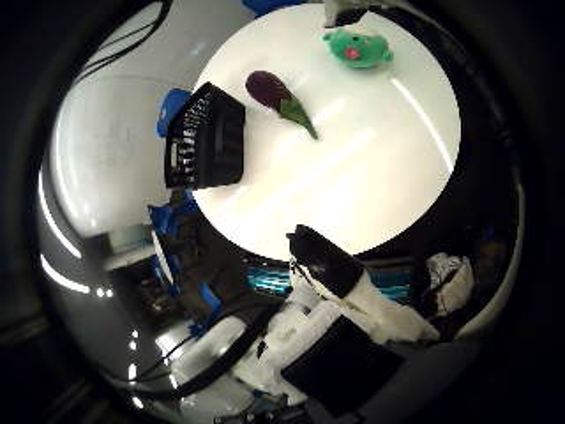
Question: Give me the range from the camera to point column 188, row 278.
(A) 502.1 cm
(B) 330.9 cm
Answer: B

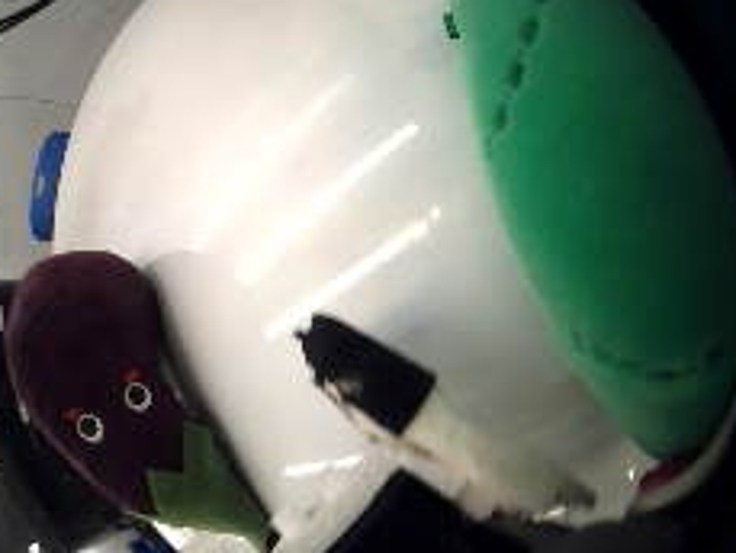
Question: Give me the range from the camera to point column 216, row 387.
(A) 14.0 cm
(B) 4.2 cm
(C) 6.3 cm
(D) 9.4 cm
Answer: D

